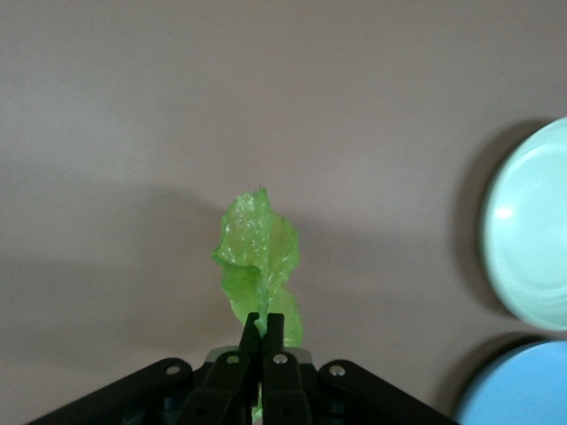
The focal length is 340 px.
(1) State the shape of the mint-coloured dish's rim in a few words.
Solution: Round and curved
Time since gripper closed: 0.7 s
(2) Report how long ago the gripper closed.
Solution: The gripper closed 0.7 s ago.
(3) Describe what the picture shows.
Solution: A black gripper holds a green leaf above a plain greyish surface, with a mint-coloured dish and a blue dish partly visible at the right.
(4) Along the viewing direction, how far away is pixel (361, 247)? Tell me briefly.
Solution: 298 millimeters.
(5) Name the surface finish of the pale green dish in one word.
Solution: Glossy
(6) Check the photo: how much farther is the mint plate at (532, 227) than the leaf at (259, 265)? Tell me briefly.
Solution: Looks like 154 millimeters.
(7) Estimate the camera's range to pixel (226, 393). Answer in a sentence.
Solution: The depth is 93 millimeters.
